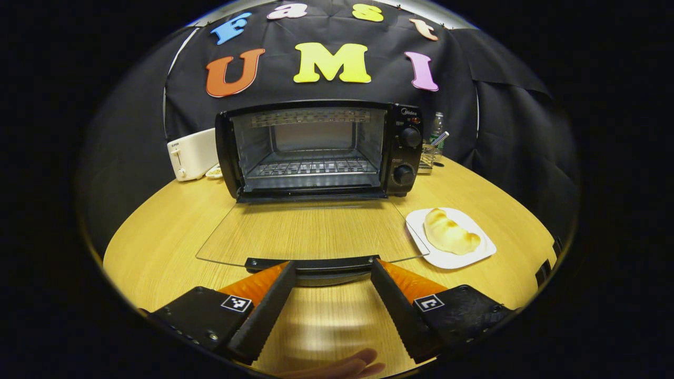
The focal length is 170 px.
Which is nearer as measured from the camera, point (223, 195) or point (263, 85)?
point (223, 195)

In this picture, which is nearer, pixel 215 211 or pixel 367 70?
pixel 215 211

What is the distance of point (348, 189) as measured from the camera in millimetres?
271

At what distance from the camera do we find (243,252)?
17.7 centimetres

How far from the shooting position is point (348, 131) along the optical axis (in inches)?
16.43

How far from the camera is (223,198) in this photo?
29.3cm

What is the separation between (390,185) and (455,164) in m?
0.415

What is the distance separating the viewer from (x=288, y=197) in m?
0.260

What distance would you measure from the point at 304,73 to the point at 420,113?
0.566m

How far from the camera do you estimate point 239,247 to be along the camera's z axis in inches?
7.31

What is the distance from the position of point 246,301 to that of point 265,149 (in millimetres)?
367

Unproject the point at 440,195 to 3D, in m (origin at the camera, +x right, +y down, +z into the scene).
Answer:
(0.217, 0.004, 0.297)

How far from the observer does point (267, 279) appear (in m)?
0.104

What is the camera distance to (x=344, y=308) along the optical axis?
0.395 feet

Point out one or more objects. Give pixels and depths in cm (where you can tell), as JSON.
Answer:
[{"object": "wooden counter", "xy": [321, 327]}, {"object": "oven door", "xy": [310, 231], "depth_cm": 21.8}]

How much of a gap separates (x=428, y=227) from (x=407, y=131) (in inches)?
6.06

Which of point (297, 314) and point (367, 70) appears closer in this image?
point (297, 314)

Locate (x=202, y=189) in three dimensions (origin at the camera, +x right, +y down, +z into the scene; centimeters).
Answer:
(-33.7, -1.2, 33.3)
